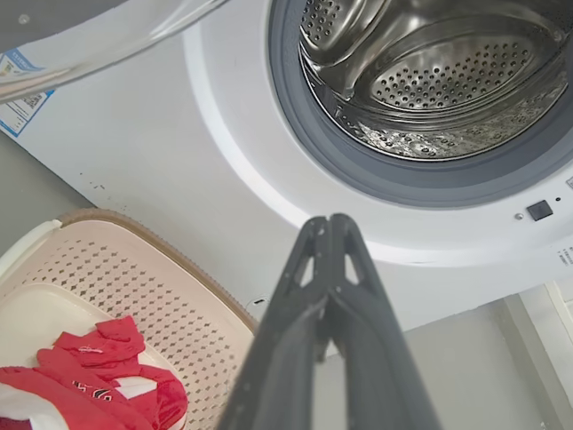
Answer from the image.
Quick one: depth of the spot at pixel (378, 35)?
Roughly 0.757 m from the viewpoint.
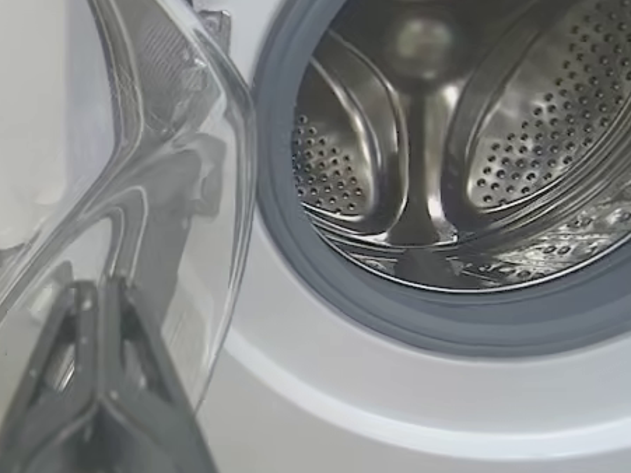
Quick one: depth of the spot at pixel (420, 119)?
Roughly 0.886 m from the viewpoint.
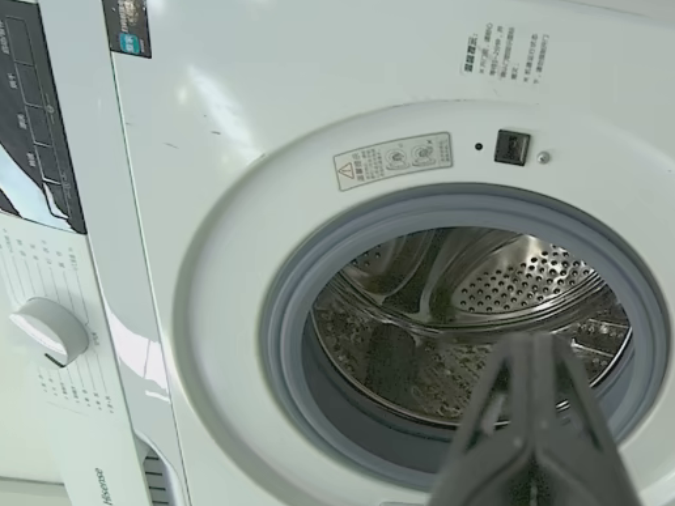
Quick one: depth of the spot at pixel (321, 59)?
Roughly 0.410 m from the viewpoint.
